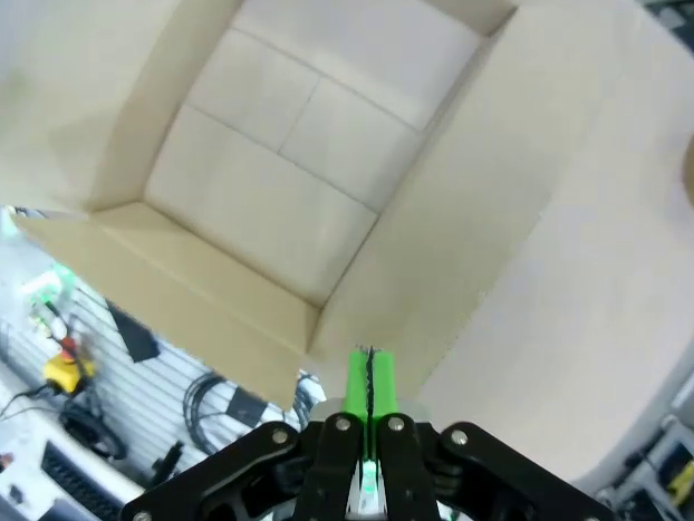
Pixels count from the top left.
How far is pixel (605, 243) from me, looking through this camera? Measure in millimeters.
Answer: 400
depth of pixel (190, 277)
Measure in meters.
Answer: 0.339
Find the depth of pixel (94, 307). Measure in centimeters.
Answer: 63.5
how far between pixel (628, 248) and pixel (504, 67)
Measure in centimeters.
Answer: 28.3
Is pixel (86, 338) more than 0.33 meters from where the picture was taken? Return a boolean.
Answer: true
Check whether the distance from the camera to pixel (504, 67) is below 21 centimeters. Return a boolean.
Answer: false
